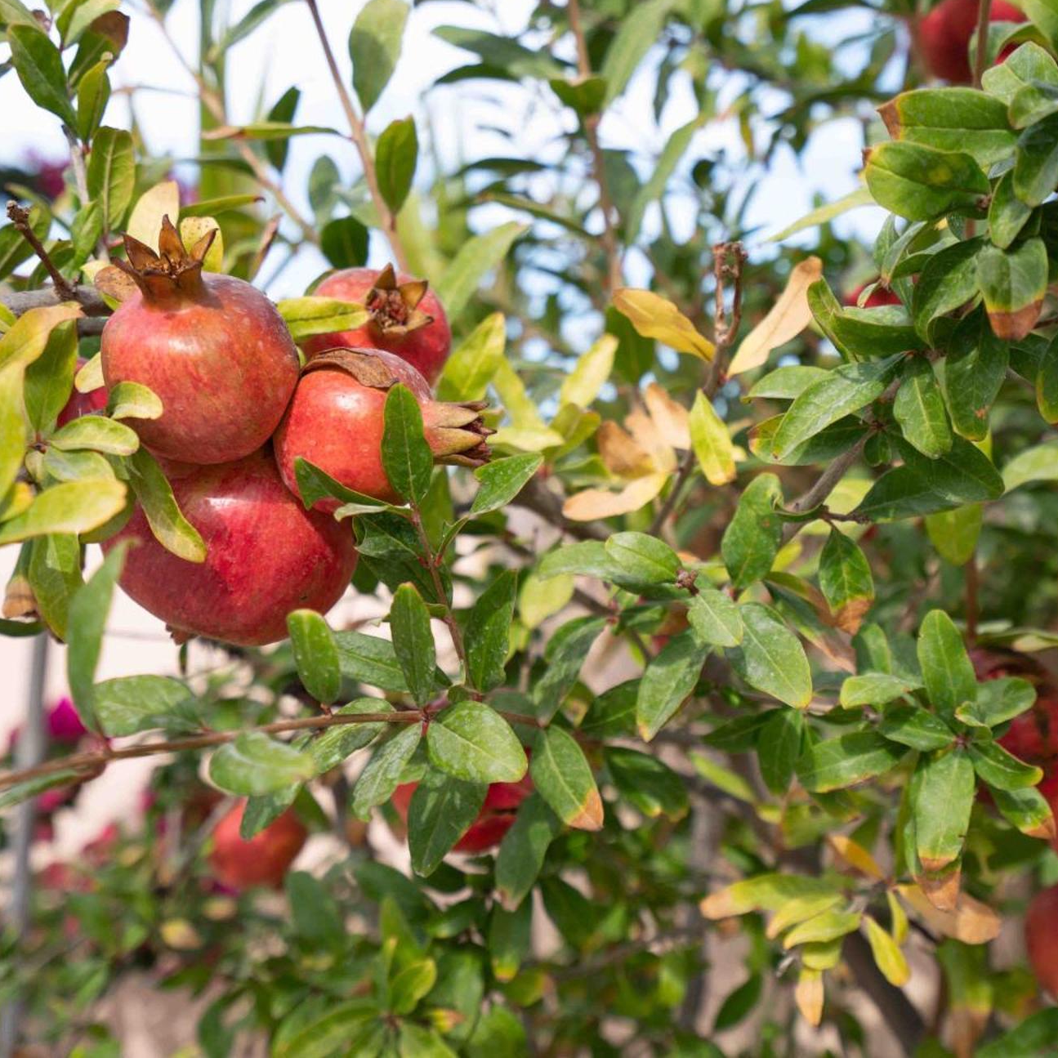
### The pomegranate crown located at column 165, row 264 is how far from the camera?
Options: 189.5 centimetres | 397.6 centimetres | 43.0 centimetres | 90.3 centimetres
43.0 centimetres

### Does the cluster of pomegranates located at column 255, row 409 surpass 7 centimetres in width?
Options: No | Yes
Yes

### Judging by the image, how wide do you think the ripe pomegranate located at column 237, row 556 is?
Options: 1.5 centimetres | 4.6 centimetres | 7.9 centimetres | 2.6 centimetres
7.9 centimetres

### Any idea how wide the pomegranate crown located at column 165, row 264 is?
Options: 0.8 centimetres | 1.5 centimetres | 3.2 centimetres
3.2 centimetres

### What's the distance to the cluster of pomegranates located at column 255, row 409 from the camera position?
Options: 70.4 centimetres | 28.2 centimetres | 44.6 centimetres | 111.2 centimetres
44.6 centimetres

